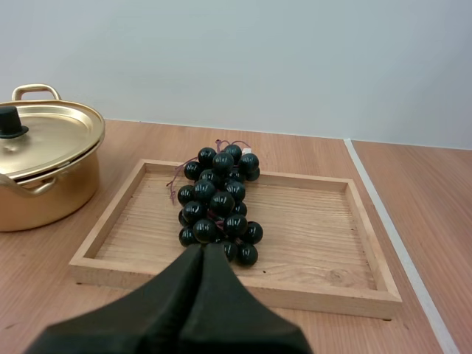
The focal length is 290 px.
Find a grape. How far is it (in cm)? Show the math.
Location: (217, 203)
Edges: (215, 214), (229, 193)
Apparent span = √((229 − 215)² + (214 − 193)²) = 25 px
Actual span ≈ 2.1 cm
Depth = focal length × actual span ÷ apparent span = 290 × 2.1 ÷ 25 = 24.4 cm
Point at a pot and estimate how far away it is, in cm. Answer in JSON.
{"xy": [45, 161], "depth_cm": 25.5}
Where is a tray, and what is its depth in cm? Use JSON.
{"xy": [295, 293], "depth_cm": 22.1}
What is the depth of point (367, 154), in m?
0.438
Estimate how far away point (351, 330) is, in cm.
21.8
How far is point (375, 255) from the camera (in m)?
0.250
